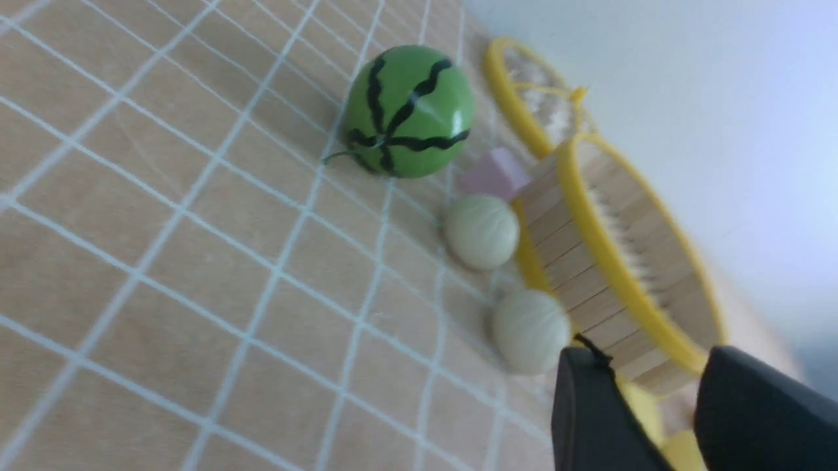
(1) Quick one: depth of the off-white buns? [inches] Just the number.
Solution: 14.1
(2) Before I pick it up, is one of the off-white buns wider than 1.4 in? (yes/no)
Solution: Yes.
